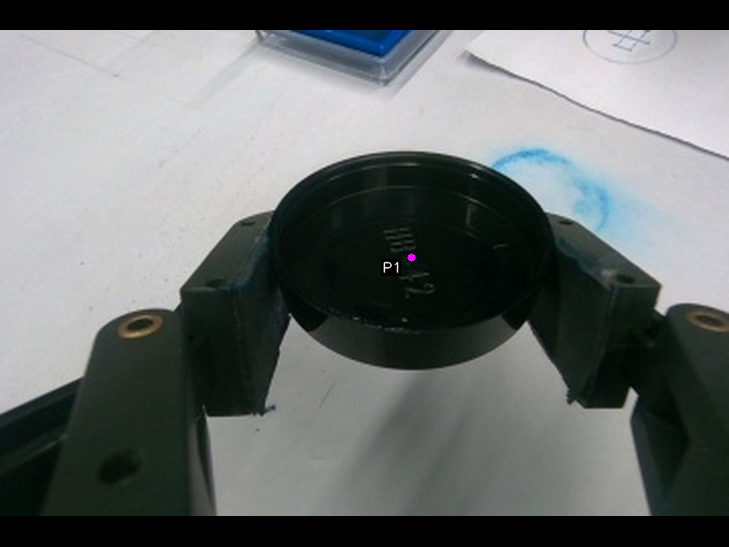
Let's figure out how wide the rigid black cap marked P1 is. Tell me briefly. About 2.0 in across.
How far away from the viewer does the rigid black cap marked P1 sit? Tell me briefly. Close to 3.6 in.
